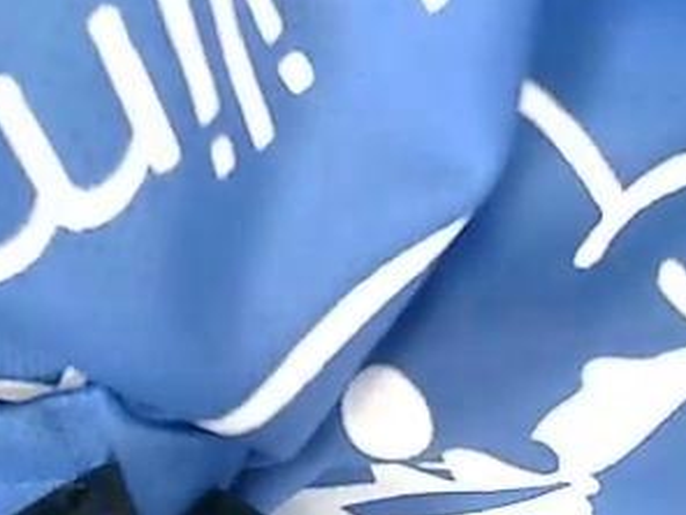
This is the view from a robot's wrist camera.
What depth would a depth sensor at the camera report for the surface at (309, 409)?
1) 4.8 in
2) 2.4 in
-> 1
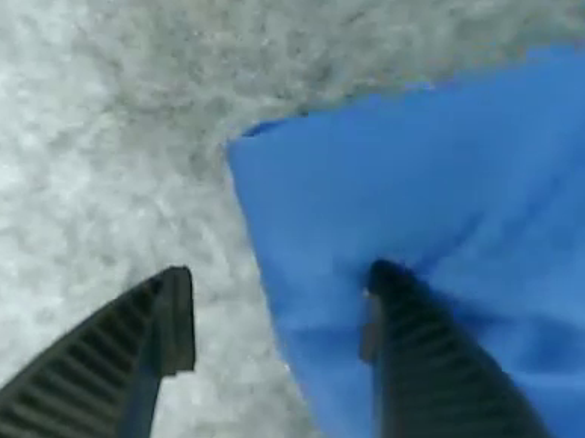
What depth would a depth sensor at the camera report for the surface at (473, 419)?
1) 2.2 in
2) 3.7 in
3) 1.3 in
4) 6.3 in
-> 2
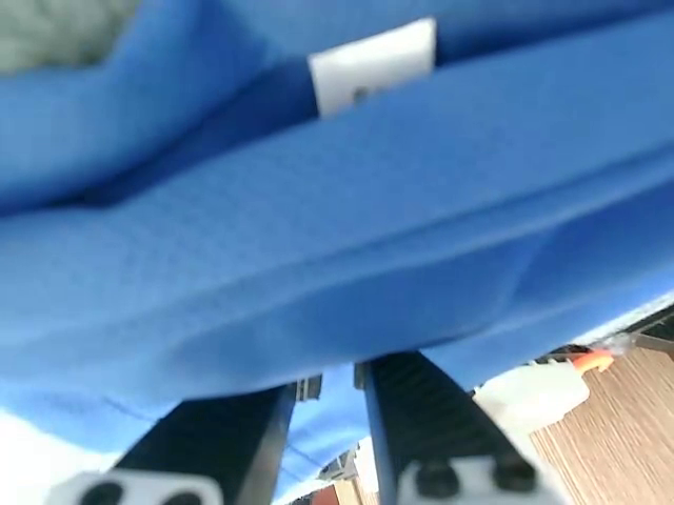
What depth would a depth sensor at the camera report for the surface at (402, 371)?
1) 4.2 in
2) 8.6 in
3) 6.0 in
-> 1
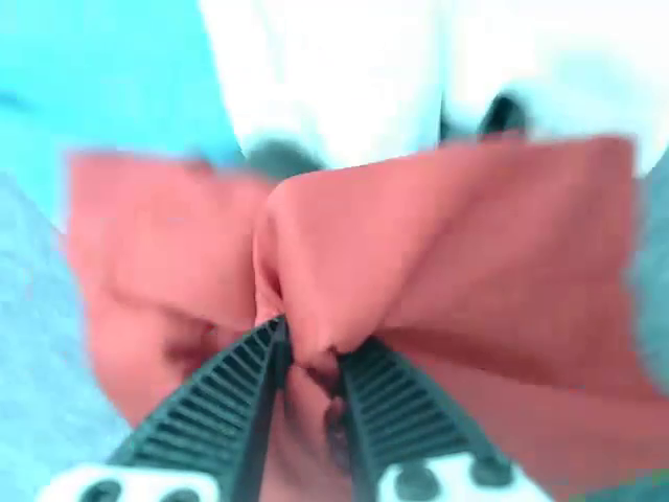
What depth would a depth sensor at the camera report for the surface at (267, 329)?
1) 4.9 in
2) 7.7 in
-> 1
